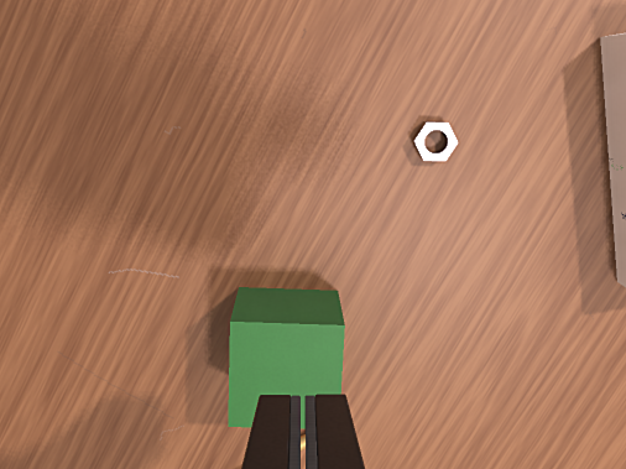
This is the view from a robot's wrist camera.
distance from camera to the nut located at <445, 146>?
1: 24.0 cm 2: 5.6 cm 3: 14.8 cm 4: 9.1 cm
1
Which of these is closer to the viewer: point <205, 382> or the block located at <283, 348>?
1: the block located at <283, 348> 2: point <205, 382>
1
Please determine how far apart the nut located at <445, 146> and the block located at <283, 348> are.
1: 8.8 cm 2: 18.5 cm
1
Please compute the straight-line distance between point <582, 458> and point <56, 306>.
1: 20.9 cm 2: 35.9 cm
1
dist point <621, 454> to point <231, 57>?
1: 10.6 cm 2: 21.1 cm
2
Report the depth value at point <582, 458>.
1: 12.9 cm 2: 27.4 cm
2
